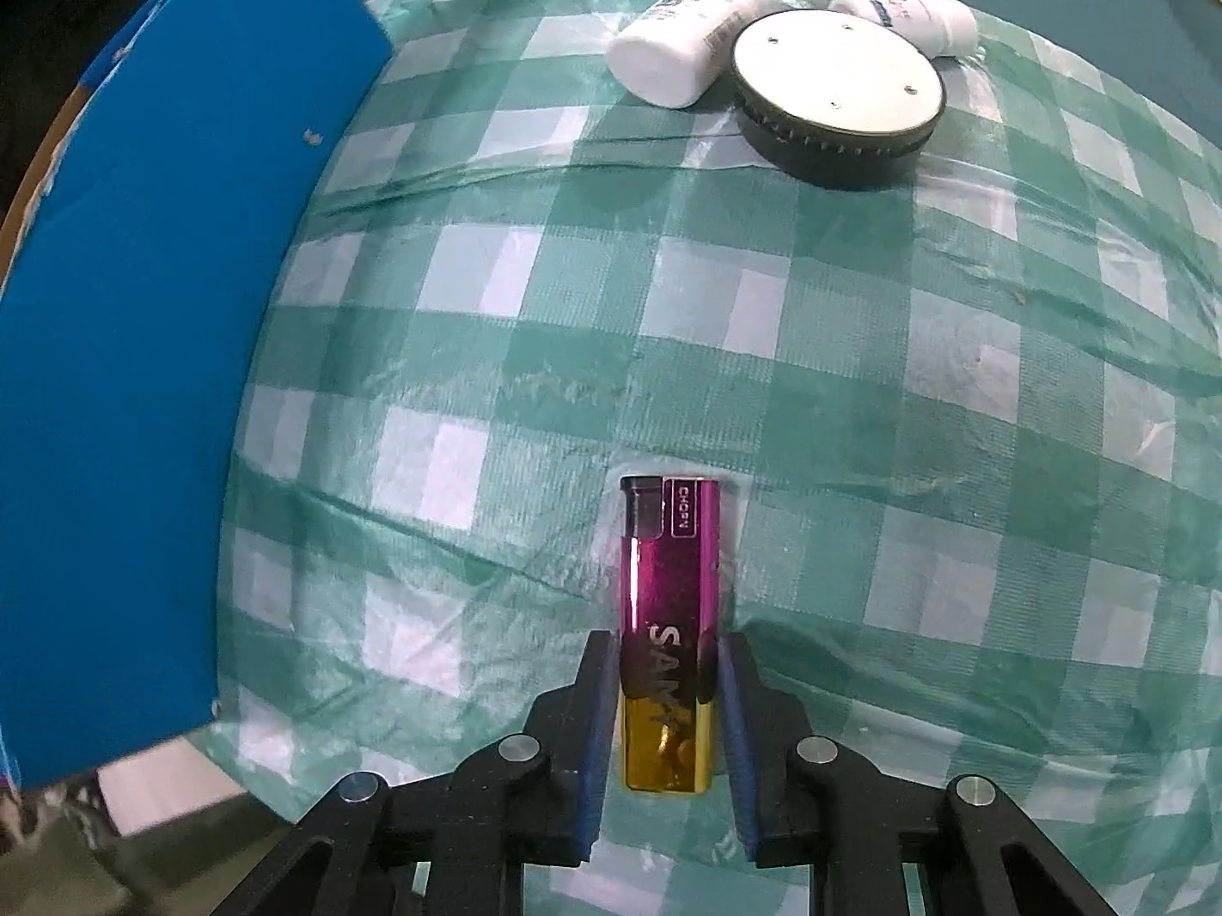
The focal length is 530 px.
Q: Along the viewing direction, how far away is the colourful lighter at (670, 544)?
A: 11.9 centimetres
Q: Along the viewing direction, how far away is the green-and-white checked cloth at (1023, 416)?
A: 12.0 centimetres
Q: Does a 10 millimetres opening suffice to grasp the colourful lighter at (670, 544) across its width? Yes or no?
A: no
